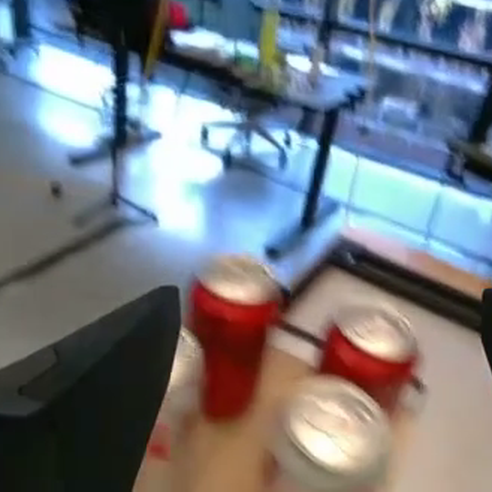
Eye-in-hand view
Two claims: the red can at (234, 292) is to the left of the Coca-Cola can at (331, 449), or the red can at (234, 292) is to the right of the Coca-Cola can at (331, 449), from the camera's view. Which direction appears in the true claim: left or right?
left

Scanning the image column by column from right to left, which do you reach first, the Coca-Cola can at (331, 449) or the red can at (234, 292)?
the Coca-Cola can

